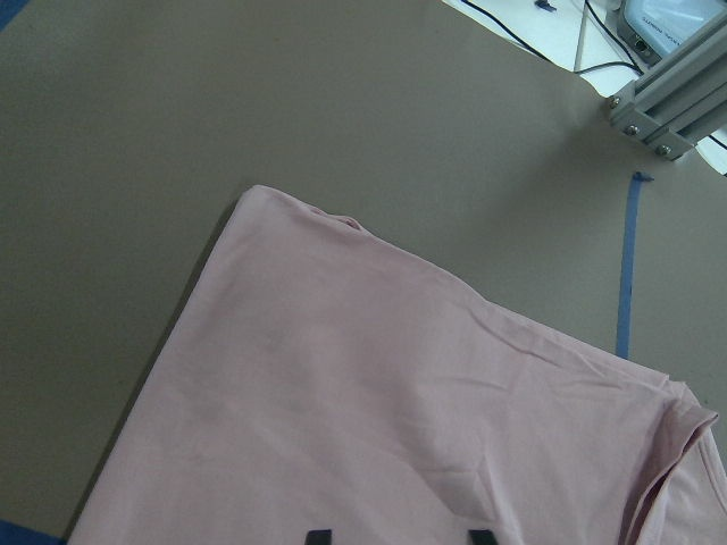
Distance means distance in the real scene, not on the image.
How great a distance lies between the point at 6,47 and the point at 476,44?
298 mm

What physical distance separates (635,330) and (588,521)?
12.9cm

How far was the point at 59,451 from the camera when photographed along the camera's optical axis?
0.686ft

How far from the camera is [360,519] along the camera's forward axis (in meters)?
0.24

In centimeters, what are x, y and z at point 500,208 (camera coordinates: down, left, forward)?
(-4.4, -8.8, 34.3)

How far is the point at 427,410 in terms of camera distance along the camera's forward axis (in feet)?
0.89

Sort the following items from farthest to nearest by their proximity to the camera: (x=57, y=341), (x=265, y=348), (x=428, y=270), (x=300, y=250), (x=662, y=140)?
(x=662, y=140) > (x=428, y=270) > (x=300, y=250) > (x=265, y=348) > (x=57, y=341)

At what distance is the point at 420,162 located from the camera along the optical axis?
0.33 meters

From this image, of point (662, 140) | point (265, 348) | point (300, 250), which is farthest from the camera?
point (662, 140)

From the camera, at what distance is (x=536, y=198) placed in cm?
35.9

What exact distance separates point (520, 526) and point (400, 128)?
23.8 centimetres

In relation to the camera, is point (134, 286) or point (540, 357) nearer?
point (134, 286)

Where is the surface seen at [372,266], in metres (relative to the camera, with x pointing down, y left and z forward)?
(-0.005, -0.004, 0.292)

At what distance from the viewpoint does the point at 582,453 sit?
29.9 cm

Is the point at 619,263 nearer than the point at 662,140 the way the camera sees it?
Yes

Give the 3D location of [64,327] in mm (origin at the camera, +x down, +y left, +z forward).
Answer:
(22, 128, 225)

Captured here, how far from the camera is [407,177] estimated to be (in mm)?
324

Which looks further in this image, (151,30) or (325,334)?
(151,30)

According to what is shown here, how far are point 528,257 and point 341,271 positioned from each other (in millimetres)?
129

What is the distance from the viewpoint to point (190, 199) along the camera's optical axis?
0.876ft

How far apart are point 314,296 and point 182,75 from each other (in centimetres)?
14.3

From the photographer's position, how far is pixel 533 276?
0.33 m

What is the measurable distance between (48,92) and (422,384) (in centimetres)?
23.7
